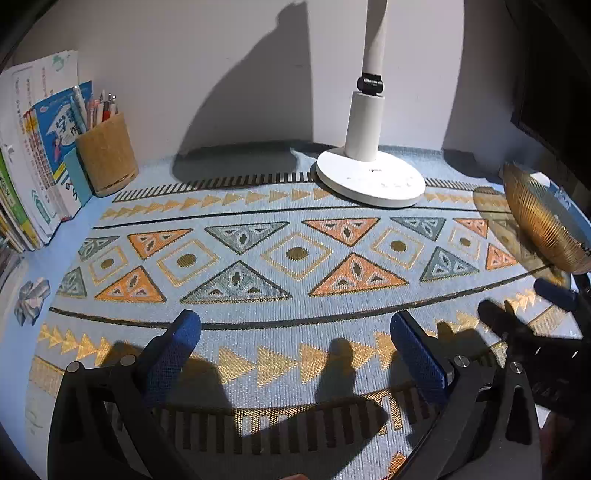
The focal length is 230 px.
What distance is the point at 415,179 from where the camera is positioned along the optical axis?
28.2 centimetres

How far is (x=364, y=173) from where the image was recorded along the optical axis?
0.281 m

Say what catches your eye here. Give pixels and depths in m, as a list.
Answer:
- patterned mat [296,254]: 0.197 m

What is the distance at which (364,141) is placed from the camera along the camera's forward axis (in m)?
0.289

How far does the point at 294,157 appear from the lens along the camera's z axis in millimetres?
344

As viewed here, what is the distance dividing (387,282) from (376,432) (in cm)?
11.8

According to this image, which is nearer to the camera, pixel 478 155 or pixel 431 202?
pixel 431 202

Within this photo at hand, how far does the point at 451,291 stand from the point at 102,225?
40.8cm

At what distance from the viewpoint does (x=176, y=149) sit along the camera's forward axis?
0.341 m

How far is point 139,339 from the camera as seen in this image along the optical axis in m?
0.128

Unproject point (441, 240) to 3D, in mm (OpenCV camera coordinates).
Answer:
(161, -1, 216)

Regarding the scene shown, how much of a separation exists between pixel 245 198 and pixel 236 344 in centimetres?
17.3

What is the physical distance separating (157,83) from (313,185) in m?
0.308

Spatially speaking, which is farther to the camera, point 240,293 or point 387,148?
point 387,148

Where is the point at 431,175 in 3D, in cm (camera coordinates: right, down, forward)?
(23.8, -11.5, 33.6)

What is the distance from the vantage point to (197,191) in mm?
273

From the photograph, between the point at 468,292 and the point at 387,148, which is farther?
the point at 387,148

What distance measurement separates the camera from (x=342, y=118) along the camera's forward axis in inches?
13.30
